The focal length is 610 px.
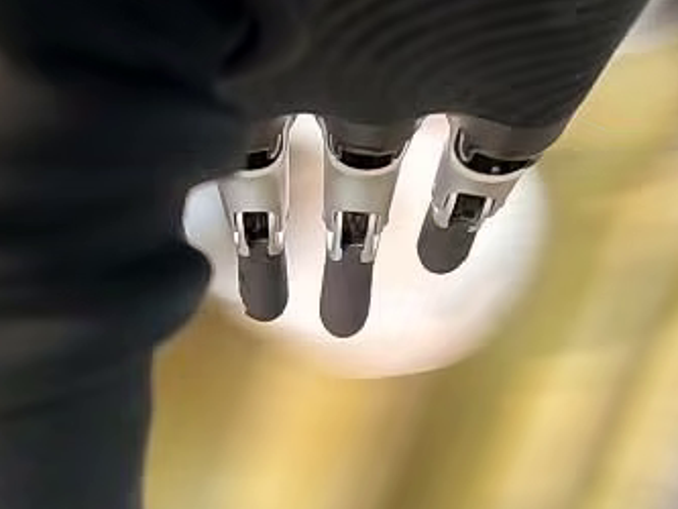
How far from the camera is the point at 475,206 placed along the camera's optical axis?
0.14 metres

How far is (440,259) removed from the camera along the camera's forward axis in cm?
16.1

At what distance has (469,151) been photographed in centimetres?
11.8

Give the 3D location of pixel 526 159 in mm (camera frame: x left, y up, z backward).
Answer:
(-34, 17, -119)

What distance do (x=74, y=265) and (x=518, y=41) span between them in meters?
0.05

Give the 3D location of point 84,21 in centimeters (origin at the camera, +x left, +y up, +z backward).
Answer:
(1.7, 1.6, -4.3)

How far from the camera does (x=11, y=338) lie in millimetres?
46

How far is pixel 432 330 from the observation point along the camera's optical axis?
228mm

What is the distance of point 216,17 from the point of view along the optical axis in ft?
0.17

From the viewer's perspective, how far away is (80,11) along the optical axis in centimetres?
4.3

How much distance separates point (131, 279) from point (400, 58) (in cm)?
3.8

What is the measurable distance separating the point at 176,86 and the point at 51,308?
0.02 meters

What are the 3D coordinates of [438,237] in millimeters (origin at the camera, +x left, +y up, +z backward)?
(-24, 4, -154)

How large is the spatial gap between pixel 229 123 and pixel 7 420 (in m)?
0.03

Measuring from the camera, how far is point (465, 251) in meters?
0.16

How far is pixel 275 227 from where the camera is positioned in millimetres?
135
